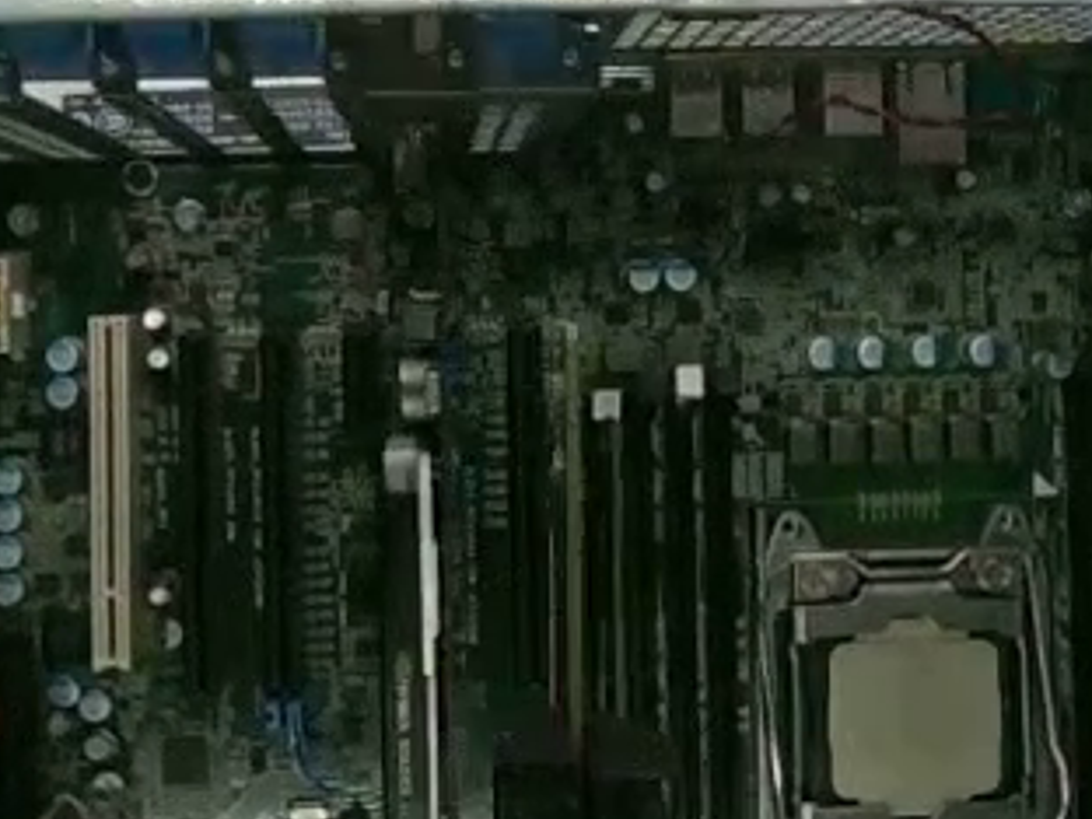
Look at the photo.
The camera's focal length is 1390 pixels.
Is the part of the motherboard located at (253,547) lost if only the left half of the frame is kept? No.
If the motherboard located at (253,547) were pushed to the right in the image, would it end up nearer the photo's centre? Yes.
